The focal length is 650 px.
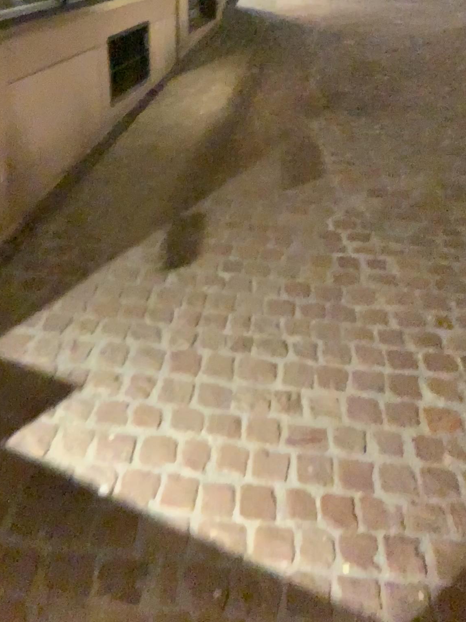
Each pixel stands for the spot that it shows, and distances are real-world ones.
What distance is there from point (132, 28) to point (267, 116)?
892 mm

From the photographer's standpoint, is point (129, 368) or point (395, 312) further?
point (395, 312)

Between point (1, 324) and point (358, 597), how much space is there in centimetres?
126

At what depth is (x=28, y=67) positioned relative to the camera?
94.6 inches

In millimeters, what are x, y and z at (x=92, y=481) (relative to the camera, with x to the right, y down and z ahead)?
(-322, 390, 1521)

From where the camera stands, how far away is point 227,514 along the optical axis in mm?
1477

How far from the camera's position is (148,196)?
278 cm

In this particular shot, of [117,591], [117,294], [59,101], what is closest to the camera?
[117,591]

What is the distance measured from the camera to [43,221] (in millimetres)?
2543

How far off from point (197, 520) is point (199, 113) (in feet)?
8.94

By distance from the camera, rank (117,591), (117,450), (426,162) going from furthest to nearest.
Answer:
(426,162)
(117,450)
(117,591)

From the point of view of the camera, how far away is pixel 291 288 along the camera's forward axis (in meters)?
2.23

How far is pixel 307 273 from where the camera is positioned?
7.60 feet

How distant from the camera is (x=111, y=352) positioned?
191 cm

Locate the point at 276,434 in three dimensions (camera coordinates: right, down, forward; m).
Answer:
(0.11, 0.31, 1.68)

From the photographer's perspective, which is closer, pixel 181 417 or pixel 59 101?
pixel 181 417

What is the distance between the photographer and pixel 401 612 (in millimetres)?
1322

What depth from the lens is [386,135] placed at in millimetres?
3514

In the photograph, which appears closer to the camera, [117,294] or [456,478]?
[456,478]

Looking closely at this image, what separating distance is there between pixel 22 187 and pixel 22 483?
4.45 feet

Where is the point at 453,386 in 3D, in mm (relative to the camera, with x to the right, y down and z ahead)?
(627, 212, 1891)

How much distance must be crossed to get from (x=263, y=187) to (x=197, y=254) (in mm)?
688

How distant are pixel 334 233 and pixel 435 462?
1.16 m
